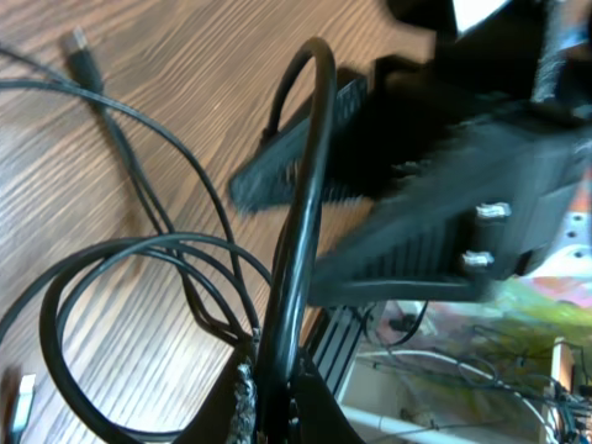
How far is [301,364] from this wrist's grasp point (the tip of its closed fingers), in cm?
1.7

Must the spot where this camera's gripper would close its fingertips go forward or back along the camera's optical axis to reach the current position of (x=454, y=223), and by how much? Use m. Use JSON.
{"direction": "forward", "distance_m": 0.039}

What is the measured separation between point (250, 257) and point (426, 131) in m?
0.20

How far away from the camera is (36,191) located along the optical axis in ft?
0.78

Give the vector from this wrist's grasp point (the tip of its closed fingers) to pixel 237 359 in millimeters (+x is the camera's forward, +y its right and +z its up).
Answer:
(-14, -7, 6)

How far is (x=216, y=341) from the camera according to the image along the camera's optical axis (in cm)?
32.8

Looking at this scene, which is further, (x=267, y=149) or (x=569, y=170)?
(x=267, y=149)

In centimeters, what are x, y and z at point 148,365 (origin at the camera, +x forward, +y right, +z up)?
(28.3, -10.7, -10.4)

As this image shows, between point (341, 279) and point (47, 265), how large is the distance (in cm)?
20.0

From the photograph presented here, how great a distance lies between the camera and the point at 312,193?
93 millimetres

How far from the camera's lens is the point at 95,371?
10.09 inches

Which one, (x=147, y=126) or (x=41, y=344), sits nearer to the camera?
(x=41, y=344)

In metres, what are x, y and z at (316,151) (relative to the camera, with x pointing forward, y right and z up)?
(0.098, 0.005, 0.017)

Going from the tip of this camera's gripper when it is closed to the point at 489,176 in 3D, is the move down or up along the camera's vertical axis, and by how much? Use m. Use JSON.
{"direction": "up", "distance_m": 0.047}

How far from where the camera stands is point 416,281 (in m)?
0.14

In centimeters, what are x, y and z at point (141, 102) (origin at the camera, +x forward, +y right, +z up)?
(29.2, -11.5, 8.8)

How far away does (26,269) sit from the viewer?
231 mm

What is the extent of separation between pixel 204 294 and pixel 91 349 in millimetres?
93

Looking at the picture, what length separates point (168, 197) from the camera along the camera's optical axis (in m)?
0.30

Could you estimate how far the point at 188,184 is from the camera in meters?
0.32

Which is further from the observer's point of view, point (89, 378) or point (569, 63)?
point (89, 378)

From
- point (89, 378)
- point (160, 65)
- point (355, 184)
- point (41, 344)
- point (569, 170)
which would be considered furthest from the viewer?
point (160, 65)

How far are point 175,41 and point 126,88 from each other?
0.06 metres

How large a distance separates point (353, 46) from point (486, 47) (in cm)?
39.2

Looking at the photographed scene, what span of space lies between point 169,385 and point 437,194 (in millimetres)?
256

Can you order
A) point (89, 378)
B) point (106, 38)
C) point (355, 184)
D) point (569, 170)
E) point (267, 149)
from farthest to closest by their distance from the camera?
point (106, 38), point (89, 378), point (355, 184), point (267, 149), point (569, 170)

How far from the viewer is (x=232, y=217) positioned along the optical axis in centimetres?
34.9
